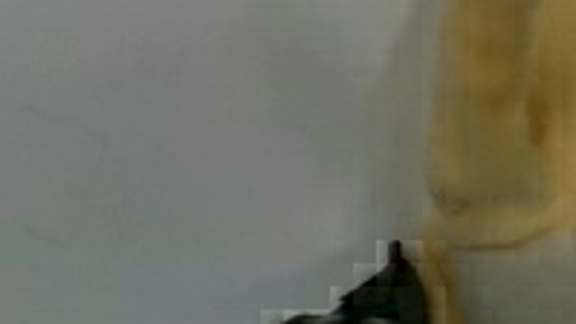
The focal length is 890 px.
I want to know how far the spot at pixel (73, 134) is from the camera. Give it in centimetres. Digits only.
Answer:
17.5
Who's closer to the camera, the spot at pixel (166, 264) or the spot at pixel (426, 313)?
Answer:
spot at pixel (426, 313)
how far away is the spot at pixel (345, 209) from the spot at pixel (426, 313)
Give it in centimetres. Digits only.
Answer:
3.8
